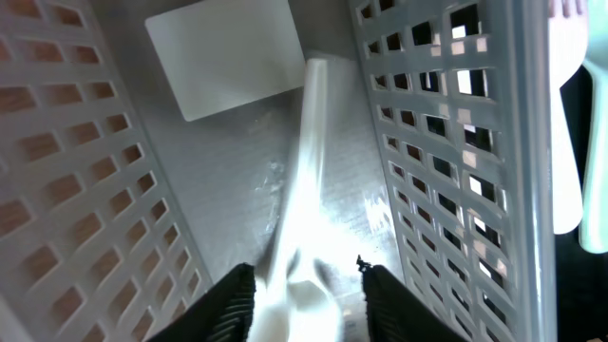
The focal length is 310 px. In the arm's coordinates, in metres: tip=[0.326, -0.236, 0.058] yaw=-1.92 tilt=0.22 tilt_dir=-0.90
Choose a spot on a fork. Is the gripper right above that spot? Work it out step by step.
Fork: at (568, 37)
Where the gripper would land: (289, 204)
Error right in the picture: about 0.118 m
Error up in the picture: about 0.079 m
Picture right, in the arm's axes = (cos(yaw), sin(yaw)) = (cos(-1.92), sin(-1.92)) = (-0.342, -0.940)
Picture up, in the arm's axes = (-sin(yaw), cos(yaw)) = (0.940, -0.342)
Move = error right * picture right + error up * picture up = 0.118 * (-0.342, -0.940) + 0.079 * (0.940, -0.342) = (0.034, -0.138) m
New position = tip + move = (0.326, -0.236) + (0.034, -0.138) = (0.360, -0.374) m
Length of the move = sqrt(0.034^2 + (-0.138)^2) = 0.142 m
Lined up (within 0.02 m)? 0.142 >= 0.02, so no
